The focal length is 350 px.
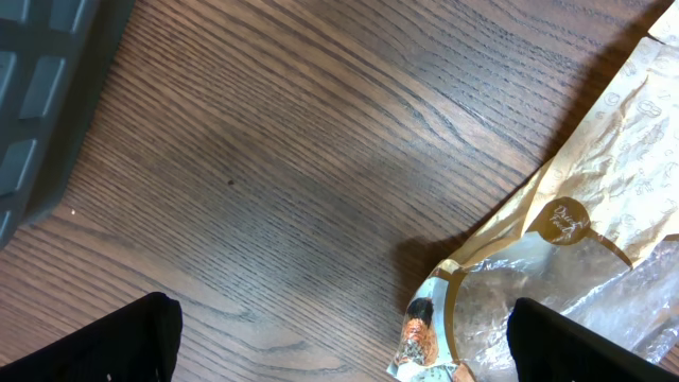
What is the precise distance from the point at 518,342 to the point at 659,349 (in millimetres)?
155

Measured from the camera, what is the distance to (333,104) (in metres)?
0.178

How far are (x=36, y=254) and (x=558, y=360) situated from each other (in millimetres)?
271

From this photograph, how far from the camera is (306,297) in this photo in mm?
204

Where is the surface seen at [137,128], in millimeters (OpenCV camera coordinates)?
(-112, -35, 187)

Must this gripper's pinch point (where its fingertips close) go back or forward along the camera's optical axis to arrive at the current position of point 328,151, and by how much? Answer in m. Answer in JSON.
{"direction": "forward", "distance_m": 0.088}

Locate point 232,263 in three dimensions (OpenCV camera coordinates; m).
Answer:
(-0.064, 0.042, 0.202)

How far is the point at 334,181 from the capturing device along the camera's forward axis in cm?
18.7

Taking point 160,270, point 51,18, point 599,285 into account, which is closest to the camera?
point 51,18

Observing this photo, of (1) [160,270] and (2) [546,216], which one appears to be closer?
(2) [546,216]

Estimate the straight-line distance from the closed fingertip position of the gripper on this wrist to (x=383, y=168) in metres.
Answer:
0.102

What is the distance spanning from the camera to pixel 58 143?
177mm

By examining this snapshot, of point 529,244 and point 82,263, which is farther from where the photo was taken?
point 82,263

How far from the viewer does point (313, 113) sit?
179 millimetres

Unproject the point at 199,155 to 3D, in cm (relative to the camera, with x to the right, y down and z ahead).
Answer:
(-7.8, -2.0, 18.9)

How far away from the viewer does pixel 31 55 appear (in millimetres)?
120

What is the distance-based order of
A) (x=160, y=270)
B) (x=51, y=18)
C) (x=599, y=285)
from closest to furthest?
(x=51, y=18), (x=599, y=285), (x=160, y=270)

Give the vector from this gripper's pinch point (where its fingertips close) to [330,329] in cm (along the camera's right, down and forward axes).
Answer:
(-0.6, 4.9, 11.2)

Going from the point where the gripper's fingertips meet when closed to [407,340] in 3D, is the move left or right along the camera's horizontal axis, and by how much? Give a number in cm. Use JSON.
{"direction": "right", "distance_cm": 3.1}

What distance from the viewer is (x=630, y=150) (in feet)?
0.566

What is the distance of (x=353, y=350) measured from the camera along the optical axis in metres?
0.210

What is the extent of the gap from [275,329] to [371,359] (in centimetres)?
6.2

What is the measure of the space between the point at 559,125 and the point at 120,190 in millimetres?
241

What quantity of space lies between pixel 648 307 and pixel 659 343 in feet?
0.094

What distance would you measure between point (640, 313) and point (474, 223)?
3.42 inches

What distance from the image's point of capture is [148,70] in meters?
0.180
